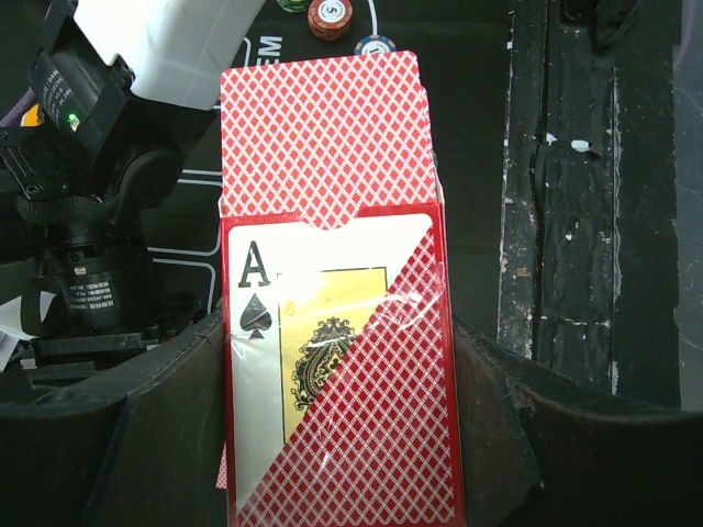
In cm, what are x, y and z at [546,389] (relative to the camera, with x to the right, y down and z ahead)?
(3.6, 2.2, 7.5)

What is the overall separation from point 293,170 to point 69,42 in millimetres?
162

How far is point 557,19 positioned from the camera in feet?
1.412

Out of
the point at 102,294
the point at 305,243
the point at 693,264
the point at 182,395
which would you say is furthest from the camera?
the point at 693,264

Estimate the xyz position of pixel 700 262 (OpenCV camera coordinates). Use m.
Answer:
(0.321, -0.003, 0.382)

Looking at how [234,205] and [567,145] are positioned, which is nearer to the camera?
[234,205]

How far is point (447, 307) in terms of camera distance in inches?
4.67

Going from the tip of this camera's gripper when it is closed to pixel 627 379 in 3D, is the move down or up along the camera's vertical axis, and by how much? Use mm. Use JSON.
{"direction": "down", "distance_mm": 79}

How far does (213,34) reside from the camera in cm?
19.7

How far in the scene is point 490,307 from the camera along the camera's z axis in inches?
14.58

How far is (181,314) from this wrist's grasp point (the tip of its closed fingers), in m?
0.196

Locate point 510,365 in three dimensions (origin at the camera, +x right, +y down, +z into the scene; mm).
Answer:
(36, 21, 91)

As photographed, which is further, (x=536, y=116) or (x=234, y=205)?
(x=536, y=116)

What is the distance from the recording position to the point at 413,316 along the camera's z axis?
0.386 feet

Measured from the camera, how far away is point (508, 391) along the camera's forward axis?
0.261 ft

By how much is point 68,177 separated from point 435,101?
1.060ft

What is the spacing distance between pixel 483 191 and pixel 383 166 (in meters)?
0.299

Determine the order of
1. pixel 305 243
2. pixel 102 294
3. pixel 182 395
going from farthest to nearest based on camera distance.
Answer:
pixel 102 294 > pixel 305 243 > pixel 182 395

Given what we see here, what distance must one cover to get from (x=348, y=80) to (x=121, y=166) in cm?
14.4

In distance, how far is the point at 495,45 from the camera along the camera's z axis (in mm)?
425

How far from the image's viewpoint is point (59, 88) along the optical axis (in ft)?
0.688

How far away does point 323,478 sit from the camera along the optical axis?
113 mm

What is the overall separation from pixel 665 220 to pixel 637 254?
0.043 m

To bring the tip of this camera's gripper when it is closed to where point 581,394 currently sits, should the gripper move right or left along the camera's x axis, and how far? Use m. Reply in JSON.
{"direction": "right", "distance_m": 0.043}

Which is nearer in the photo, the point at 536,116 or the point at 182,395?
the point at 182,395

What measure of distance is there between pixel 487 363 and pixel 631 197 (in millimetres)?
392

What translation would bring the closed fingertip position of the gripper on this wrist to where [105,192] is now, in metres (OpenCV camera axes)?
(-0.127, -0.058, 0.082)
